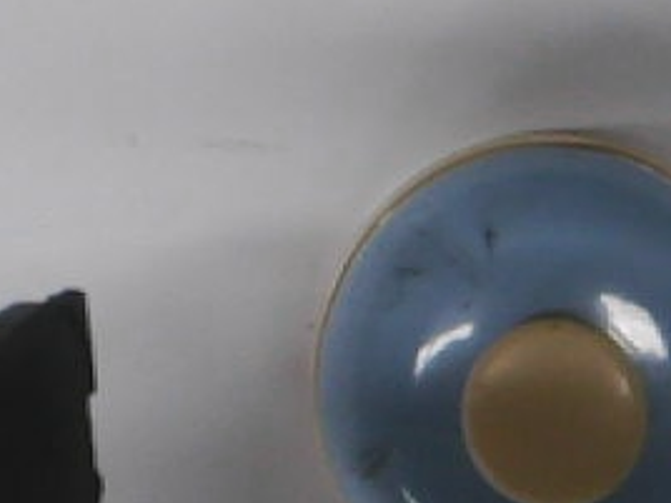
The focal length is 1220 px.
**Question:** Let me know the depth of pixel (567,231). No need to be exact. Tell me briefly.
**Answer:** The depth is 6 inches.

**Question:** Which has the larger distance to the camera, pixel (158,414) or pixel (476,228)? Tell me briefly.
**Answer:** That would be pixel (158,414).

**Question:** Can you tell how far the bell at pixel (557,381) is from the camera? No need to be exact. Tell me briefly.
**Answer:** About 5 inches.

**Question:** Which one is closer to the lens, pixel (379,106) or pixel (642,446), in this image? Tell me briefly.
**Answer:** Pixel (642,446) is closest.

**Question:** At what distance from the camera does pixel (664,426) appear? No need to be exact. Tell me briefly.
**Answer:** I'd say 6 inches.

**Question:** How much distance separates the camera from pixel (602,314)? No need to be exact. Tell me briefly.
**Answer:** About 6 inches.

